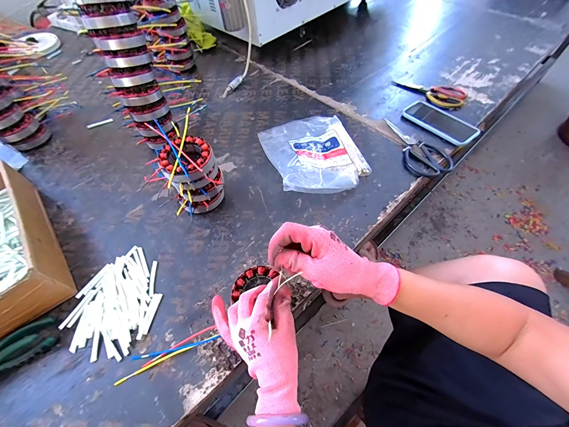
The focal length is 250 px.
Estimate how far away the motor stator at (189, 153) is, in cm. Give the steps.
Opposite edges: (162, 171), (212, 149)
Real span ≈ 9.0 cm
Apparent span = √((212 − 162)² + (171 − 149)²) = 55 px
Distance from the camera = focal length × real span / apparent span = 250 × 9.0 / 55 = 40.9 cm
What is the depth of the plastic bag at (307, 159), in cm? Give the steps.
Opposite edges: (265, 154), (361, 154)
Real span ≈ 21.4 cm
Apparent span = 361 − 265 = 96 px
Distance from the camera = focal length × real span / apparent span = 250 × 21.4 / 96 = 55.7 cm
